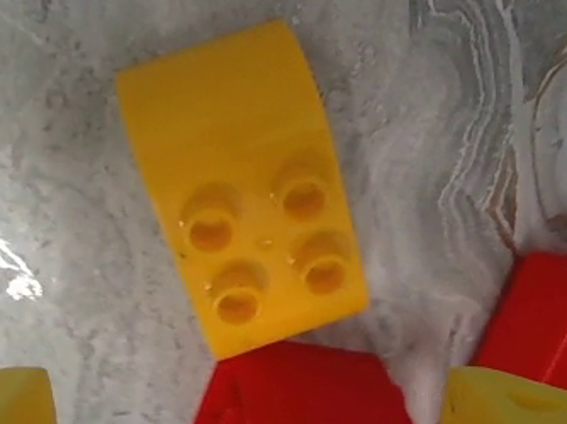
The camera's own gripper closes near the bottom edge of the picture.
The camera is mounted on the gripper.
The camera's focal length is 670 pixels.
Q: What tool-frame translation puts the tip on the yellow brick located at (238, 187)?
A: That's 0.1 cm to the left, 1.9 cm up and 2.8 cm forward.
